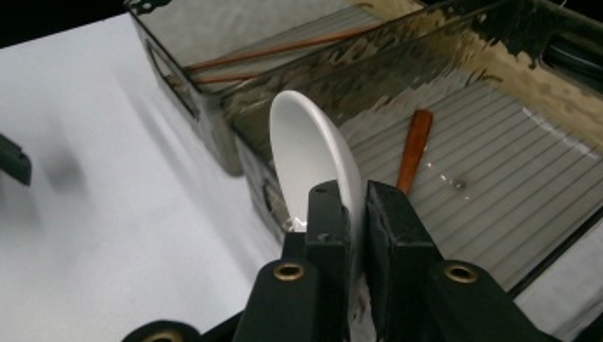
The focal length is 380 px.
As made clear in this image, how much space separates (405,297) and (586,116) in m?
0.301

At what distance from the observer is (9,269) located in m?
0.242

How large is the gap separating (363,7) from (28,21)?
415 mm

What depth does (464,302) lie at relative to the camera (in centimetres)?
5.9

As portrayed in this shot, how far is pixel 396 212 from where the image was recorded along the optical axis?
8.5 centimetres

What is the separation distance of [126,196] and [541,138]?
1.041ft

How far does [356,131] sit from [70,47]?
0.324 metres

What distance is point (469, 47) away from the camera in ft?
0.995

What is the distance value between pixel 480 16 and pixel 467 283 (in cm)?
27.9

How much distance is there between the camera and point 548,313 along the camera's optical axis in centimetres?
20.4

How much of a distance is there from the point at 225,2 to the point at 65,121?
176 mm

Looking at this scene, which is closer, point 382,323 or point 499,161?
point 382,323

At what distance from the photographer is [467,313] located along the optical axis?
56mm

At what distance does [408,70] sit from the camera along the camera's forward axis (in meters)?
0.279

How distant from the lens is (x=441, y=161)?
280 millimetres

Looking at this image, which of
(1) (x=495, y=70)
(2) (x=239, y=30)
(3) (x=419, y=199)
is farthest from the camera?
(2) (x=239, y=30)

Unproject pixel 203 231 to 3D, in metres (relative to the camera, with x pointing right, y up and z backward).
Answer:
(-0.065, -0.040, -0.251)

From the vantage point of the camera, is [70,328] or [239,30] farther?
[239,30]

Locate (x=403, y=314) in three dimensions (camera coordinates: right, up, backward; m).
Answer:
(0.020, -0.028, -0.073)

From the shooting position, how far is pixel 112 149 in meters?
0.308

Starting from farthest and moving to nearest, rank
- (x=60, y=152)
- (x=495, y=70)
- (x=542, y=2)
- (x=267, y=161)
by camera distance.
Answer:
(x=495, y=70)
(x=60, y=152)
(x=542, y=2)
(x=267, y=161)

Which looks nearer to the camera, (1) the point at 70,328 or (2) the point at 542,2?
(1) the point at 70,328

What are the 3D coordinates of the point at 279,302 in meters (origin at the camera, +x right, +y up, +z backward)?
(-0.003, -0.021, -0.060)
